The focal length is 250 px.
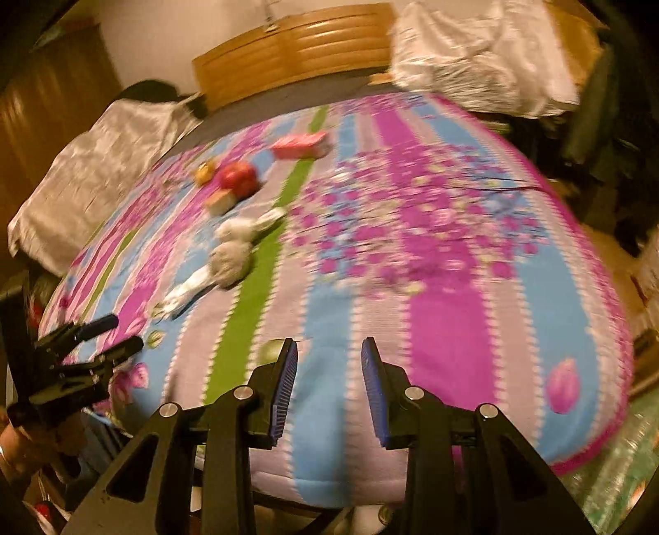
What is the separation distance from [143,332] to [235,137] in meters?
0.788

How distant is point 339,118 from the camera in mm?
632

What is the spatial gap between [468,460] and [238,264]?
0.286 meters

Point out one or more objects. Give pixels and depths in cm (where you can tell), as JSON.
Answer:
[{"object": "grey ball", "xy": [231, 264], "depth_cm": 28.2}, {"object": "green trash bag", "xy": [618, 473]}]

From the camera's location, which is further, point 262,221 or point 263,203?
point 263,203

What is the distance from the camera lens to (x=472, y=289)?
20.9 centimetres

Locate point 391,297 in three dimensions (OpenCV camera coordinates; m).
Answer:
(0.057, 0.016, 0.229)

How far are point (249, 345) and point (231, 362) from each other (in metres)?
0.026

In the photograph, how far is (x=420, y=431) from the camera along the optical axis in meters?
0.061

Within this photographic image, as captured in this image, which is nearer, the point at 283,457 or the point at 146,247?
the point at 283,457

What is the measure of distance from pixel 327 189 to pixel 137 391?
387mm

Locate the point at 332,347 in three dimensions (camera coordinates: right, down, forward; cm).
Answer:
(0.3, 5.8, 21.1)

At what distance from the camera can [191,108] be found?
1356 mm

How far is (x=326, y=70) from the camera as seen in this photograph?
1.305 metres

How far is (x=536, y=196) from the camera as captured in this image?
25.3 cm

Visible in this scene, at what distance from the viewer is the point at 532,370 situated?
147 millimetres

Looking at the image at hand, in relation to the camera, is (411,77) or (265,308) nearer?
(265,308)

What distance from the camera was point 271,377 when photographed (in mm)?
90
